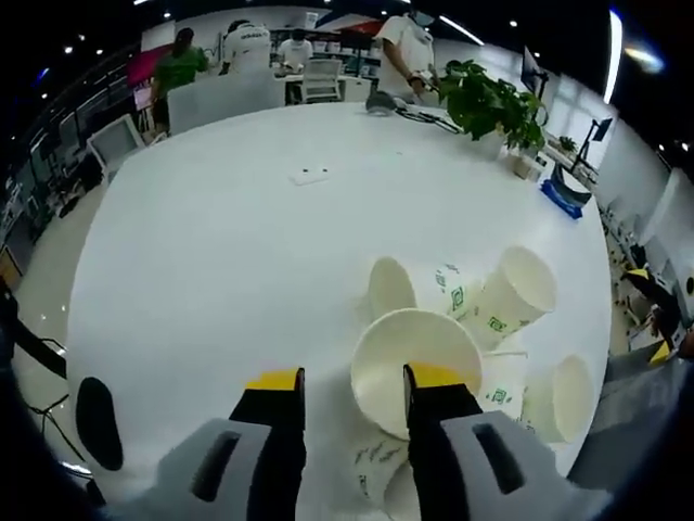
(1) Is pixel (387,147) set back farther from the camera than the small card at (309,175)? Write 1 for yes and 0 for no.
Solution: 1
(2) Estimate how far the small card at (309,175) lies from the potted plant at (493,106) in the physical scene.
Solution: about 51.8 centimetres
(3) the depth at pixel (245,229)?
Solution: about 26.5 centimetres
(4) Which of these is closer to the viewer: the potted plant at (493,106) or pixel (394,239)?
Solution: pixel (394,239)
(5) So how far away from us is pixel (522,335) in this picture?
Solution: about 20.3 centimetres
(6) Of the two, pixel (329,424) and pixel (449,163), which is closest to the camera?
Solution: pixel (329,424)
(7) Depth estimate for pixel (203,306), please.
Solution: about 19.1 centimetres
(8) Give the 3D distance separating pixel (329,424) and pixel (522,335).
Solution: about 22.8 centimetres
